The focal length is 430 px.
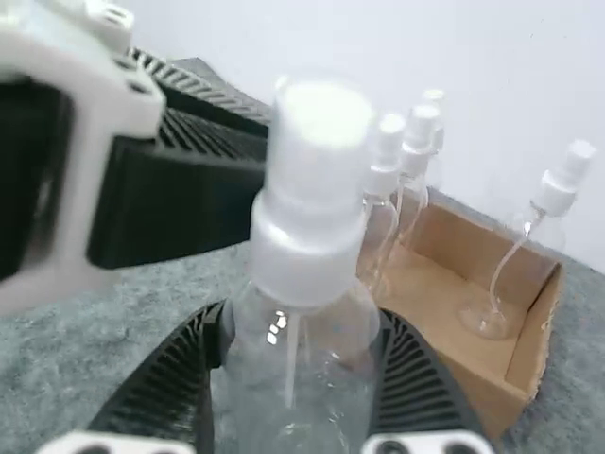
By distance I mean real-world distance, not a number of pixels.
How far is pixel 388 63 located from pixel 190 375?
1.705 feet

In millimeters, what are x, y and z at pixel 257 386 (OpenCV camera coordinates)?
(-14, 41, 110)

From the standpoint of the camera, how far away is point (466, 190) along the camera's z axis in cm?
53.0

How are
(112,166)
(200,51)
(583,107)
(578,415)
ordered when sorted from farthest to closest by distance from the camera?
(200,51)
(583,107)
(578,415)
(112,166)

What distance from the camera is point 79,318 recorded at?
0.893ft

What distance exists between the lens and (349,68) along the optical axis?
22.65 inches

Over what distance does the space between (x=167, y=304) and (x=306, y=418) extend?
208mm

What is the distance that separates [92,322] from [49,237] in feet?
0.759

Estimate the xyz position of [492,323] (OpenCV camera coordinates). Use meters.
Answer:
(0.149, 0.078, 0.351)

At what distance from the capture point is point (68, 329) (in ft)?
0.867

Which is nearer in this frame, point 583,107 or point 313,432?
point 313,432

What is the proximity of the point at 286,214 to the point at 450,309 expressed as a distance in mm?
312

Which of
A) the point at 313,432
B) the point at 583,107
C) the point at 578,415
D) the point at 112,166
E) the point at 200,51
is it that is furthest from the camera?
the point at 200,51

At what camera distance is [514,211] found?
1.660ft

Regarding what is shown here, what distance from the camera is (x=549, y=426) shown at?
288 millimetres

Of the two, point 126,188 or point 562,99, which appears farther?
point 562,99

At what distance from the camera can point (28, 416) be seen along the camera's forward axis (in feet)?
0.718

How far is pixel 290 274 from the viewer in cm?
8.6

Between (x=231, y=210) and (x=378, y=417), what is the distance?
0.169ft

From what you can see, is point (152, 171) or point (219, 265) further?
point (219, 265)

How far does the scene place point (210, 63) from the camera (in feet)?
2.407

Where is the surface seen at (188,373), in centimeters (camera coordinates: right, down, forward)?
(-2.8, 3.3, 9.8)

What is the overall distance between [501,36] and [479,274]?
0.259 m
